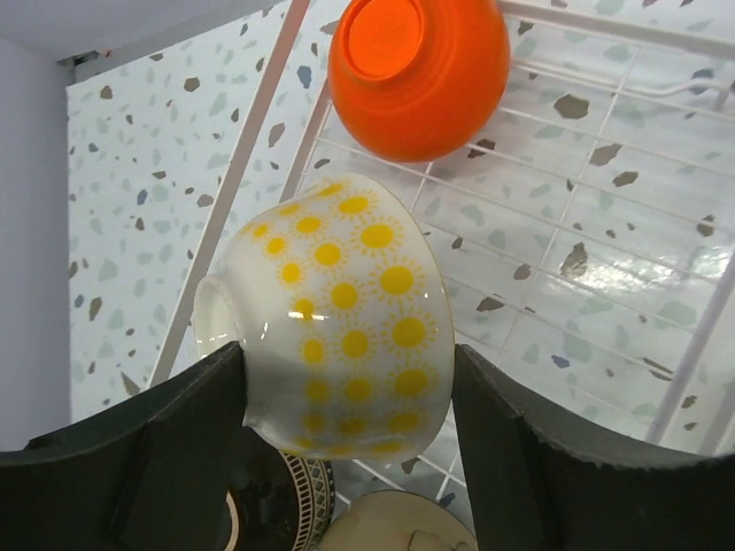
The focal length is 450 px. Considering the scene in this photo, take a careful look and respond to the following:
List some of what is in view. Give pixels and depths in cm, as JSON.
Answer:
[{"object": "tan bowl", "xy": [396, 530], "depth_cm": 23.5}, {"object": "dark brown patterned bowl", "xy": [281, 505], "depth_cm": 25.4}, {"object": "orange-red bowl", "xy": [419, 71], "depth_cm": 22.5}]

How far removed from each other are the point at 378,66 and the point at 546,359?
0.203 meters

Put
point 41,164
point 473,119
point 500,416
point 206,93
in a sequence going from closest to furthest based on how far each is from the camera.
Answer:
point 500,416 < point 473,119 < point 206,93 < point 41,164

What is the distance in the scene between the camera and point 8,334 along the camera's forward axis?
440mm

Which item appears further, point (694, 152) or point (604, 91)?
point (604, 91)

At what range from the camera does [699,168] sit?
0.261m

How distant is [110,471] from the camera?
0.218 ft

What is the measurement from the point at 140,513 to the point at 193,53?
444 millimetres

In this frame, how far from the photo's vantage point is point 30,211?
0.465m

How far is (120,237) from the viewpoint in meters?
0.438

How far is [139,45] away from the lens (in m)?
0.462

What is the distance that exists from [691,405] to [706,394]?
0.034 feet

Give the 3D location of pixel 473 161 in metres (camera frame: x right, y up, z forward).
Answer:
(0.069, 0.082, 0.312)

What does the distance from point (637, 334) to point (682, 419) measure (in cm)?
5.3

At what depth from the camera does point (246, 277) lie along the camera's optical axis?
14.0 centimetres

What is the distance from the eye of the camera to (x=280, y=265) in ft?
0.449

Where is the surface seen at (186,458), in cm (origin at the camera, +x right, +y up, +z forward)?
(-4.0, -3.8, 9.3)

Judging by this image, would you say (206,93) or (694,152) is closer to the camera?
(694,152)
